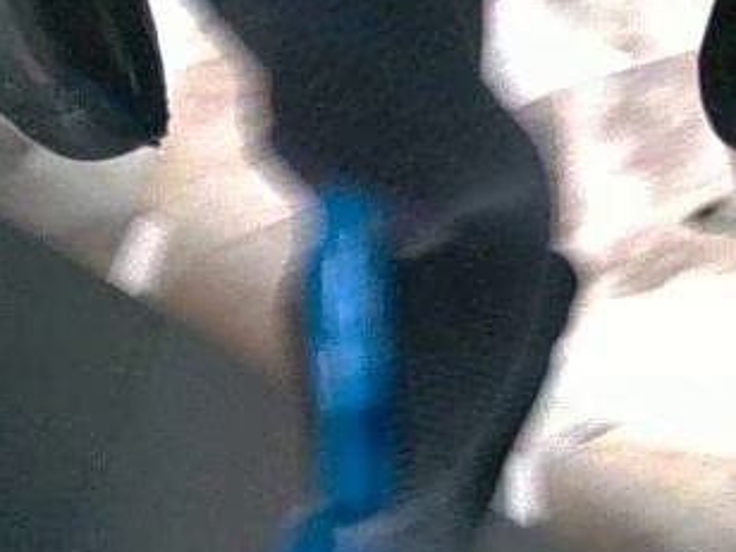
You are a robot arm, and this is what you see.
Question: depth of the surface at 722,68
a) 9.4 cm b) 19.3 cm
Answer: a) 9.4 cm

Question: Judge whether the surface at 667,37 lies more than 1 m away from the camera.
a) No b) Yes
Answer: a) No

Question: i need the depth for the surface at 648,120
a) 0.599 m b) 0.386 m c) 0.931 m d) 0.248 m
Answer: c) 0.931 m

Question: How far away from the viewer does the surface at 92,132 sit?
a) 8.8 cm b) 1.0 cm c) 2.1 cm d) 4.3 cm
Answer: a) 8.8 cm

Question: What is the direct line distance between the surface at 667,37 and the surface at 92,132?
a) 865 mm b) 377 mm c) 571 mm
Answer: a) 865 mm

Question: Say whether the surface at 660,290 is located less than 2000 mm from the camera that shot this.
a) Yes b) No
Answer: a) Yes

